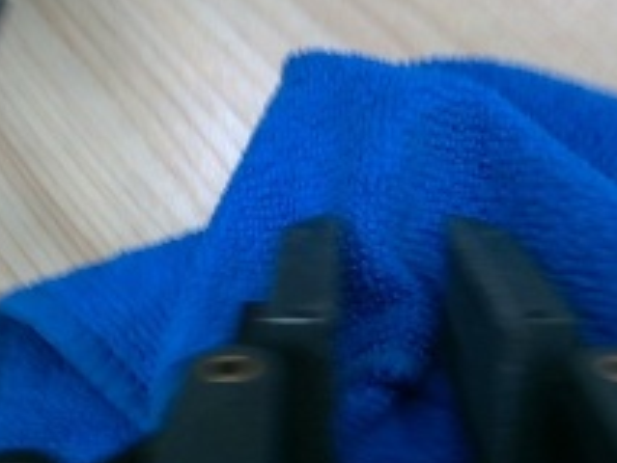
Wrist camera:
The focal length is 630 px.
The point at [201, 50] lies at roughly 165 mm from the camera.
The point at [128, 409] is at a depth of 93 mm.
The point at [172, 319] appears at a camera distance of 98 mm.
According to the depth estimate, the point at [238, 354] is 71 mm from the camera.
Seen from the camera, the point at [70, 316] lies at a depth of 97 mm.
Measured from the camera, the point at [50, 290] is 100 mm away.
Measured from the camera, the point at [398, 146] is 98 mm away.
